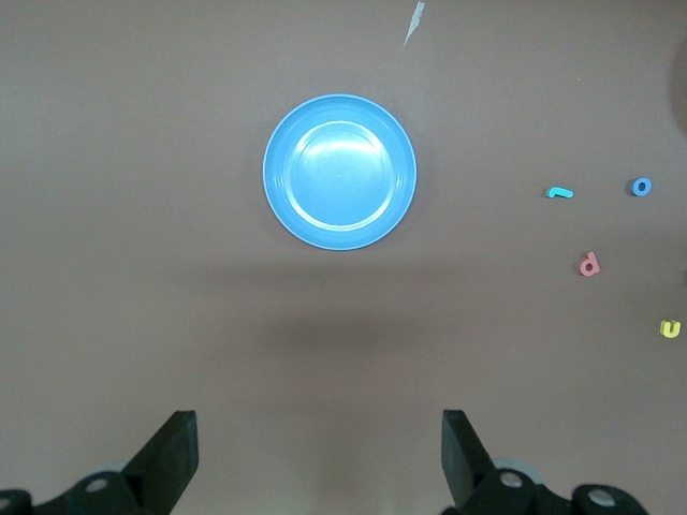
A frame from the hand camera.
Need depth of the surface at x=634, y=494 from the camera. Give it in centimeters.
Around 65.0 cm.
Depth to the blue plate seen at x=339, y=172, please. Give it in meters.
It's about 0.552 m away.
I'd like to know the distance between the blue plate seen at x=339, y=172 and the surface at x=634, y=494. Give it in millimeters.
approx 677 mm
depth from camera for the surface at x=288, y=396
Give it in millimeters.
That's 609 mm.
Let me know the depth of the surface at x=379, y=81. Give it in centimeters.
Approximately 53.8 cm.
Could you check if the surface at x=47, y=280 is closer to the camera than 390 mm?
No
